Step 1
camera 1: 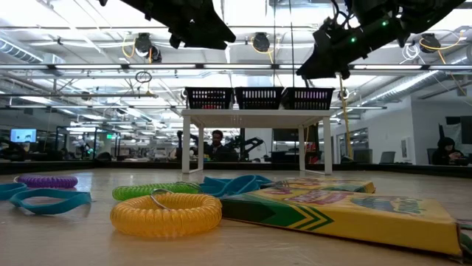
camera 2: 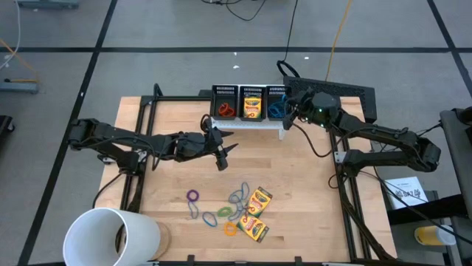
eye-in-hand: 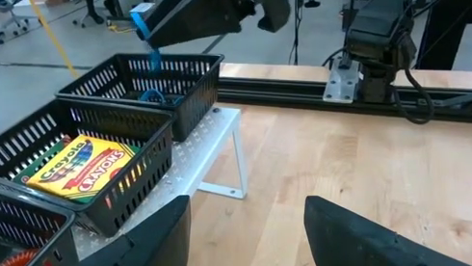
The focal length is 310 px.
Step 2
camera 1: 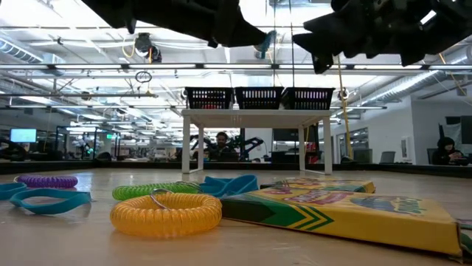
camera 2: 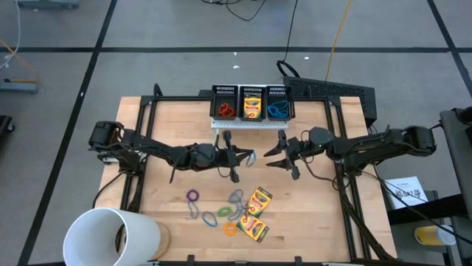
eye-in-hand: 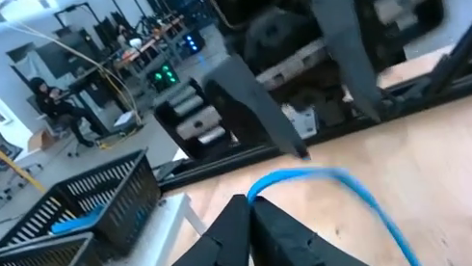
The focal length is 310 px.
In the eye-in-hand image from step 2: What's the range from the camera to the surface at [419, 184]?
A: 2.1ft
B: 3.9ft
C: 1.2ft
C
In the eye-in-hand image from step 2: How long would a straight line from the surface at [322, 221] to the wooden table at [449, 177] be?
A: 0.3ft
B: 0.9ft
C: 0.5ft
C
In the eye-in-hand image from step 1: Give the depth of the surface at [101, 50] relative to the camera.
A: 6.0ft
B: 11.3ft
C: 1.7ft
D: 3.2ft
B
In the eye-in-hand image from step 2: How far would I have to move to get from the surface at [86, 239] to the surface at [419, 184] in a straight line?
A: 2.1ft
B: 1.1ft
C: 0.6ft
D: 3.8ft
B
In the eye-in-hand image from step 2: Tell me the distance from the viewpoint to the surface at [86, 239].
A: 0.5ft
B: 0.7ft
B
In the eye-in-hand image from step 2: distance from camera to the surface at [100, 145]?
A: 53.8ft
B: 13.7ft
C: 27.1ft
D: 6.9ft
B
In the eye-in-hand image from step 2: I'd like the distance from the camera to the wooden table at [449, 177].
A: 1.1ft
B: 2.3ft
A
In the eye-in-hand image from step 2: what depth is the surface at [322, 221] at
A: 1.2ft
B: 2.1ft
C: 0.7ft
A
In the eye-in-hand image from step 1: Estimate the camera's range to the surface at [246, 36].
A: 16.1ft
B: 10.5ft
B
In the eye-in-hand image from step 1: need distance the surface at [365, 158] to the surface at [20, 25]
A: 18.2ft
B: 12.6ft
A
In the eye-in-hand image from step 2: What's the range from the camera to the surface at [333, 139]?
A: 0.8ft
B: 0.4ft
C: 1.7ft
C
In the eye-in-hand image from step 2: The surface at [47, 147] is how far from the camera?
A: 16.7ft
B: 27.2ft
A
